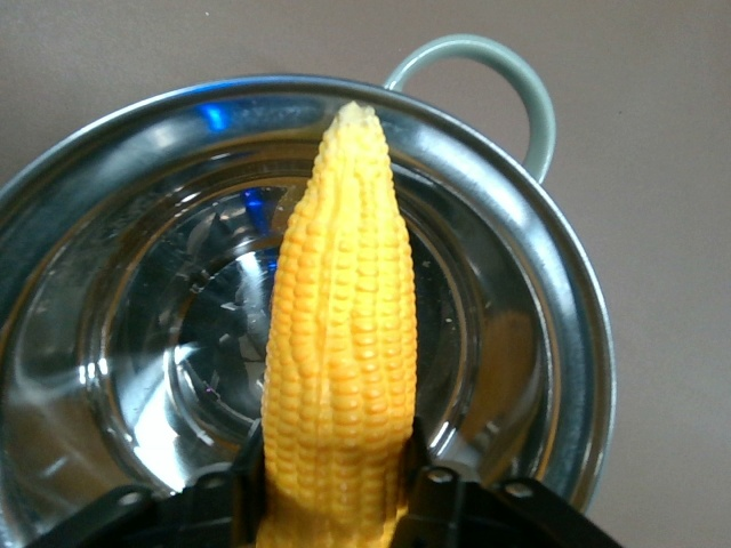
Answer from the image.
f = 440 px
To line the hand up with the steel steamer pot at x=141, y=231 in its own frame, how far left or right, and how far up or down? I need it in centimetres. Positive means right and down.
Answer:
[-8.4, -7.6]
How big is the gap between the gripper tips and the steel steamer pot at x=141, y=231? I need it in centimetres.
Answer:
11.7
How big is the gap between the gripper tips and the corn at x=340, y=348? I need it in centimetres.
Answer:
5.5
